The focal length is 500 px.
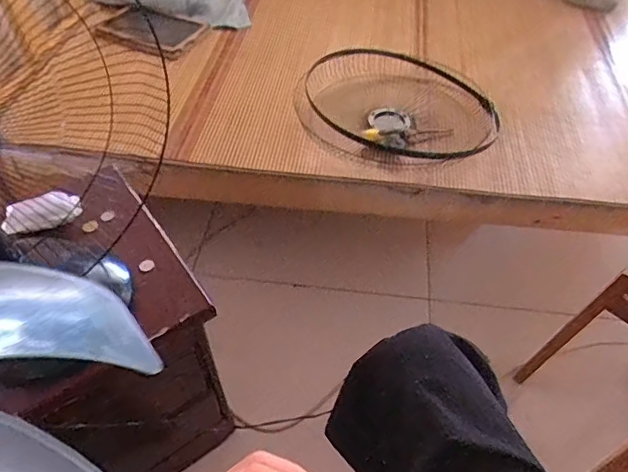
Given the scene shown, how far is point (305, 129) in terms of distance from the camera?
97.0 centimetres

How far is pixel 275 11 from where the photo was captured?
1.33 meters

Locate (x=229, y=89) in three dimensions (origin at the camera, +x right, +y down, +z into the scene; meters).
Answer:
(-0.187, -0.325, 1.119)

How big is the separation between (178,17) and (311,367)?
1.00 m

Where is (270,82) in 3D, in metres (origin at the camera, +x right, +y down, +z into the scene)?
(-0.096, -0.341, 1.125)

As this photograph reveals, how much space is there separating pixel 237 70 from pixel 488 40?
59.3cm

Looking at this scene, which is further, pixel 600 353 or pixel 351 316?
pixel 351 316

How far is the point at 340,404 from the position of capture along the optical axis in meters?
0.66

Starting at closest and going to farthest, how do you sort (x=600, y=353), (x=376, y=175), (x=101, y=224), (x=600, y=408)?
(x=101, y=224), (x=376, y=175), (x=600, y=353), (x=600, y=408)

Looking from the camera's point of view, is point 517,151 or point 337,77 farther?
point 337,77

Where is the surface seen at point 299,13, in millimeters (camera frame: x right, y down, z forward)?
(-39, -588, 1335)

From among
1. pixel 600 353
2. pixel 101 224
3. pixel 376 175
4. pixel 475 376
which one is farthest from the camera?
pixel 600 353

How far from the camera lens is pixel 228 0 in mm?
1348

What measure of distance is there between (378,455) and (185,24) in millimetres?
1112

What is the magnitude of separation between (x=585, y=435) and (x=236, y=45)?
130.8 centimetres

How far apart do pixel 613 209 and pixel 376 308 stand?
59.8cm

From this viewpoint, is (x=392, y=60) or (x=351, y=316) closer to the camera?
(x=392, y=60)

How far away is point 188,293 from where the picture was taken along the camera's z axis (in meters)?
0.65

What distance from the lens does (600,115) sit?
100.1 centimetres

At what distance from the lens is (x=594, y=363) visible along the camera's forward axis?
1.13m

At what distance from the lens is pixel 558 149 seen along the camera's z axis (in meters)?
0.95

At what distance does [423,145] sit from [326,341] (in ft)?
2.12

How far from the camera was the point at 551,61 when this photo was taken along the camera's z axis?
111.3cm
